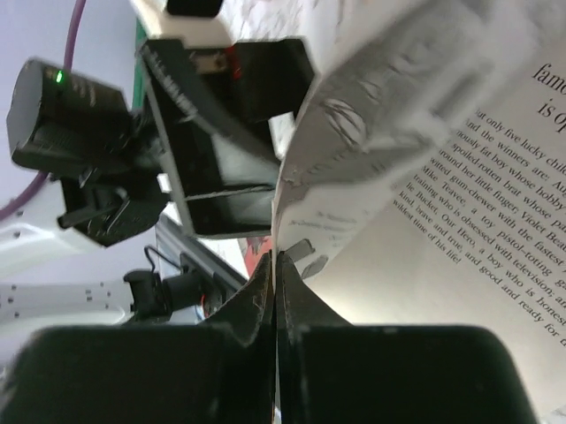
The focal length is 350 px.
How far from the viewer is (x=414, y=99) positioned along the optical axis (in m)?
0.21

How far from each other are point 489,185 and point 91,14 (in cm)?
81.7

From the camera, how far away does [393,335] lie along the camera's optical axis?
0.03 meters

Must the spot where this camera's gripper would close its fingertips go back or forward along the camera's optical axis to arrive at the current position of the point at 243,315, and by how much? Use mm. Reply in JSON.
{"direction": "back", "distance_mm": 66}

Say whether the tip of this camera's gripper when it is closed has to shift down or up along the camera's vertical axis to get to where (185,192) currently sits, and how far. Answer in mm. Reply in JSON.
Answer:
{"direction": "up", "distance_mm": 31}

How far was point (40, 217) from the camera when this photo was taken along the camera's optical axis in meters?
0.28

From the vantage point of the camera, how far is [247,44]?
0.21 m

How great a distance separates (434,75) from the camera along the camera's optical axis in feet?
0.67

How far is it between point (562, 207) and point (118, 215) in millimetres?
294

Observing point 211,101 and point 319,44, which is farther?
point 319,44

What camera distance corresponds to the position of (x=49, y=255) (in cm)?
29.8

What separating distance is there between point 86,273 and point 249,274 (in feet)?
1.80

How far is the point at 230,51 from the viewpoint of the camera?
21.0cm

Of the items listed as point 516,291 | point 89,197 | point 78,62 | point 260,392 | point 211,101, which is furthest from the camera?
point 78,62

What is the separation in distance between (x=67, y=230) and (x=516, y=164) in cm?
31.4

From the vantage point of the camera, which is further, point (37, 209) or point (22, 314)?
point (22, 314)

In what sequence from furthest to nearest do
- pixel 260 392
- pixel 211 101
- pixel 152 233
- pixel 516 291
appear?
pixel 152 233 → pixel 516 291 → pixel 211 101 → pixel 260 392

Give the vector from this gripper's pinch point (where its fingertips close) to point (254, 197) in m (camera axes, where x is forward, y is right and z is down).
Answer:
(0.025, -0.012, -0.028)

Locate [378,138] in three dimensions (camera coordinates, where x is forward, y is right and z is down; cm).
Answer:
(21.4, 6.0, -4.6)

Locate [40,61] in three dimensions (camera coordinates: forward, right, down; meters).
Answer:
(0.199, -0.141, -0.088)

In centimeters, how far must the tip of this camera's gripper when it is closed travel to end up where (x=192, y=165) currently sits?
6.7

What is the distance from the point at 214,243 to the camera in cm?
57.2

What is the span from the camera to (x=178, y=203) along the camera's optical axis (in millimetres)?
177

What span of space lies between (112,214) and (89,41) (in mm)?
617

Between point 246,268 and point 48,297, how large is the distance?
255 millimetres

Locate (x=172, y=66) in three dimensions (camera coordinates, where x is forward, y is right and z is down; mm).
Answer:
(156, -50, -67)

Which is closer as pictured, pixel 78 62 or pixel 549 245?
pixel 549 245
